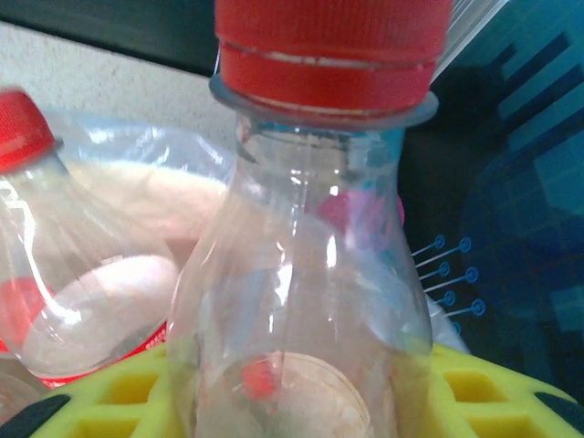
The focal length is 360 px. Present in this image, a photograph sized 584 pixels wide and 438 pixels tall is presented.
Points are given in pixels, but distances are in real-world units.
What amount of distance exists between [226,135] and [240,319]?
1.572 feet

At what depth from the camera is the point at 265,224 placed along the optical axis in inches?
3.03

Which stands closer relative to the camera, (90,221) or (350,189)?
(350,189)

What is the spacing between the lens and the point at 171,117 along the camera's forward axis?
1.628 ft

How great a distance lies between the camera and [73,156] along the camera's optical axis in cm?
12.4

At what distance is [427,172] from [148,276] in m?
0.45

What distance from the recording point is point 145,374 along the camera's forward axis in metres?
0.07

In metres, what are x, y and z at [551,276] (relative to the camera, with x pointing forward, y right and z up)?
(0.314, 0.230, -0.048)

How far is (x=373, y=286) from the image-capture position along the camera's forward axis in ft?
0.24

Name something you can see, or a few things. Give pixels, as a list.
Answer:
- clear red-capped bottle [301,275]

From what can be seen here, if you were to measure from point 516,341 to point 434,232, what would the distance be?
0.17 meters

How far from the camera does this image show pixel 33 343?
0.11 metres

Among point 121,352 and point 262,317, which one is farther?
point 121,352

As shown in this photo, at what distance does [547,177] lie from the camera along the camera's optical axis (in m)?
0.33

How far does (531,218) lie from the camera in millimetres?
340

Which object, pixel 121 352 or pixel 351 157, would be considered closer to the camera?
pixel 351 157

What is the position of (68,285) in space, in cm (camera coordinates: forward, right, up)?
(11.5, -7.3, -2.0)

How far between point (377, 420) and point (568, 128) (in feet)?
1.20
